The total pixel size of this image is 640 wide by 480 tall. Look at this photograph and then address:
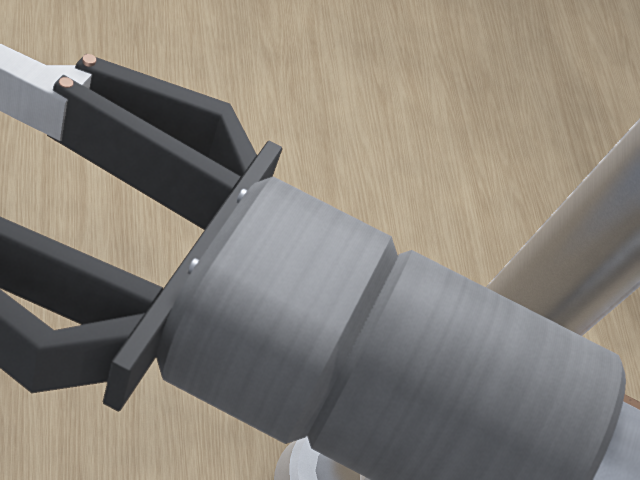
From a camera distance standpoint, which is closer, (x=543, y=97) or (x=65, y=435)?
(x=65, y=435)

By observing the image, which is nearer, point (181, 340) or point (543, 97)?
point (181, 340)

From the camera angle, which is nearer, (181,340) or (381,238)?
(181,340)

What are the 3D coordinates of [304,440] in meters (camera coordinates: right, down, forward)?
(-0.010, 0.127, 0.683)

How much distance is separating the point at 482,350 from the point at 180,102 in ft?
0.453

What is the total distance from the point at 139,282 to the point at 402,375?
8.1 cm

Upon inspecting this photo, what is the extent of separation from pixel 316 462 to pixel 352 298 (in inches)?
15.06

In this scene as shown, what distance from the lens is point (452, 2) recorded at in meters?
1.006

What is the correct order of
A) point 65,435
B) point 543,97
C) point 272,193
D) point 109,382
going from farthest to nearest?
1. point 543,97
2. point 65,435
3. point 272,193
4. point 109,382

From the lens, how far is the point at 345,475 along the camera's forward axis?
0.644 metres

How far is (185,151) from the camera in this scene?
0.353m

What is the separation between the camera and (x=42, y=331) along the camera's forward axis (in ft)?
0.971

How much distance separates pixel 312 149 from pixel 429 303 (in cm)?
54.8

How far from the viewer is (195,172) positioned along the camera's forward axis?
35.1cm

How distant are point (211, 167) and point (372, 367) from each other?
0.092 metres

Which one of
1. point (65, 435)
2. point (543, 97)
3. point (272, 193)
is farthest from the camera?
point (543, 97)

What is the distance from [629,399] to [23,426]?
1.419ft

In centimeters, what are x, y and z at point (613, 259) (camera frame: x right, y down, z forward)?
(11.2, 0.7, 41.0)

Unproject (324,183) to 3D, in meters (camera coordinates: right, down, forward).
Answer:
(0.004, -0.044, 0.837)

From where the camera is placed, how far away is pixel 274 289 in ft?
1.018

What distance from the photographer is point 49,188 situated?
0.737m

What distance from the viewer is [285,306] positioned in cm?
30.8

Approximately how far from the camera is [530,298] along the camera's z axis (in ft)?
1.486
